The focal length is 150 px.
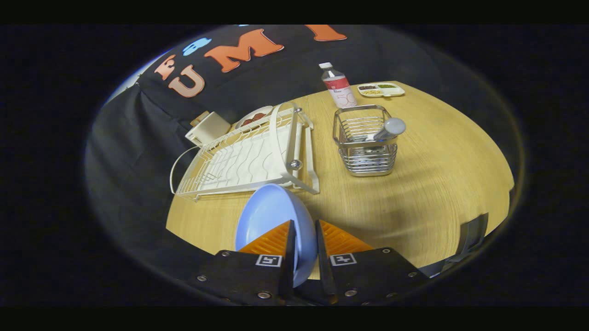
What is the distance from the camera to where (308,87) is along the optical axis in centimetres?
56.7

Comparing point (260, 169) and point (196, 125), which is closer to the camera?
point (260, 169)

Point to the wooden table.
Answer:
(437, 174)

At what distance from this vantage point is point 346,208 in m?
0.231

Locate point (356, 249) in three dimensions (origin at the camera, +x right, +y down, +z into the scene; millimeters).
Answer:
(41, 63, 87)

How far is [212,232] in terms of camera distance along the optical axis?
31.7 cm

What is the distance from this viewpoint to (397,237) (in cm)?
16.5

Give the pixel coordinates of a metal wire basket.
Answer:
(366, 147)

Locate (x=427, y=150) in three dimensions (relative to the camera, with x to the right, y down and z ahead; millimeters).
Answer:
(242, -46, 205)

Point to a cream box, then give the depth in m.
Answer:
(208,128), 0.548 m

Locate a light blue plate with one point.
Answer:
(269, 216)

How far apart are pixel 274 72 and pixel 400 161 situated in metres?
0.609

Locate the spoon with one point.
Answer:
(389,129)

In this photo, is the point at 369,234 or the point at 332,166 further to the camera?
the point at 332,166

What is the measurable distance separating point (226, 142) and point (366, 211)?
1.881 ft

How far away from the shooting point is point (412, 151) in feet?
0.731

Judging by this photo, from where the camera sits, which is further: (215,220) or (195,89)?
(195,89)

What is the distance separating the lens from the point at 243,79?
0.527 meters

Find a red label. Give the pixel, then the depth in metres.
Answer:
(339, 85), 0.305 metres

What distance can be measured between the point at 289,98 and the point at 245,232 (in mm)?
645

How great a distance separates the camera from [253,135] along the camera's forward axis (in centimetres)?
47.5

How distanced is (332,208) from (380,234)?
96 mm

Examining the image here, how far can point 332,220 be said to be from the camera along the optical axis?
9.07 inches
